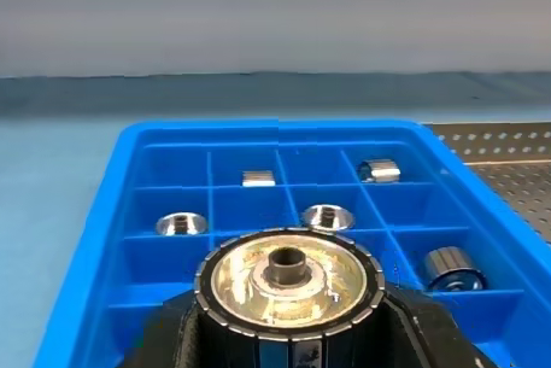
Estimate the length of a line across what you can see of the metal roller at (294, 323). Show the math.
Actual size: about 3.0 cm
Edges: (204, 329), (377, 318)
Apparent size = sqrt((377 - 204)^2 + (329 - 318)^2) = 173 px
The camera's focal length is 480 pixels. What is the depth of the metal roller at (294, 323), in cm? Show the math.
Distance = focal length * actual size / apparent size = 480 * 3.0 / 173 = 8.3 cm
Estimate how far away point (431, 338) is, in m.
0.071
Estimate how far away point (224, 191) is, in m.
0.301
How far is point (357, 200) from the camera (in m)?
0.312
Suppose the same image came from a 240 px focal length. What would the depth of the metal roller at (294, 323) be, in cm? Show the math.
Distance = focal length * actual size / apparent size = 240 * 3.0 / 173 = 4.2 cm
